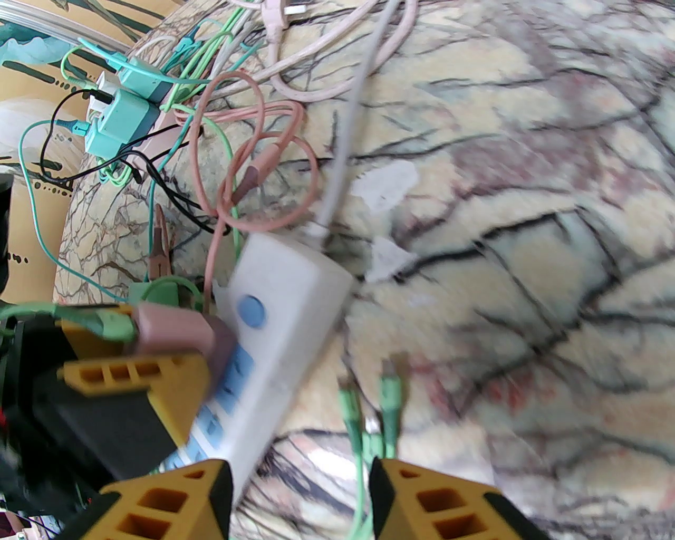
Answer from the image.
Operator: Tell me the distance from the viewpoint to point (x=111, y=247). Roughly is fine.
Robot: Point (x=111, y=247) sits about 35 cm away.
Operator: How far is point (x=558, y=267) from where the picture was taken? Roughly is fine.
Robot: Estimated at 11 cm.
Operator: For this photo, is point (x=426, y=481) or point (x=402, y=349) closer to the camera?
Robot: It looks like point (x=426, y=481) is nearer.
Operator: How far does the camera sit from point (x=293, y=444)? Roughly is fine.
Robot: Estimated at 17 cm.
